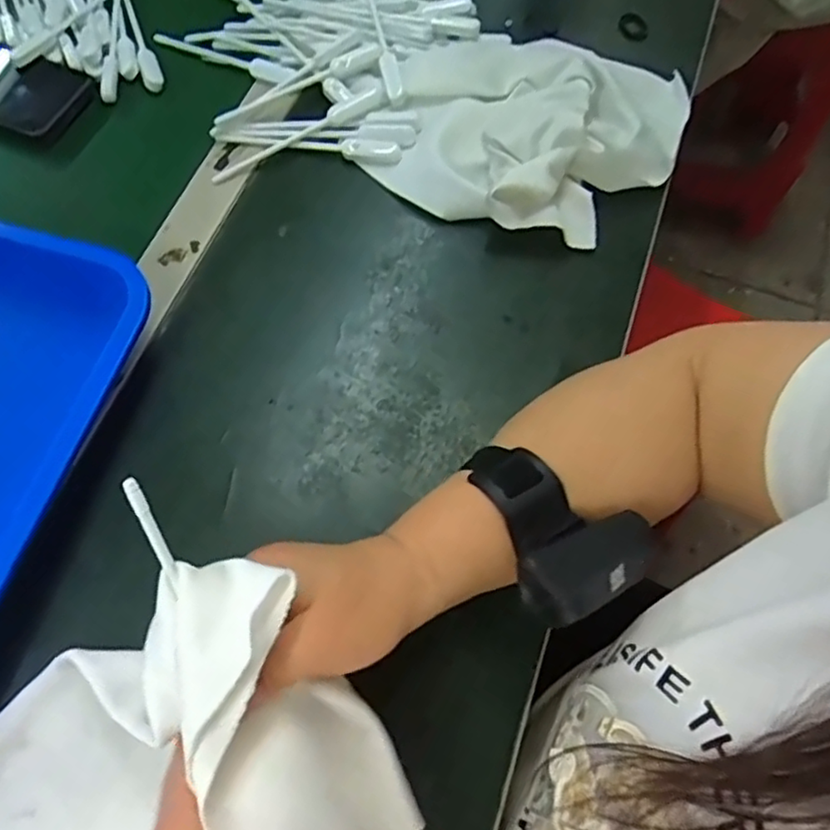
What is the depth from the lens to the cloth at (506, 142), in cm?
48.4
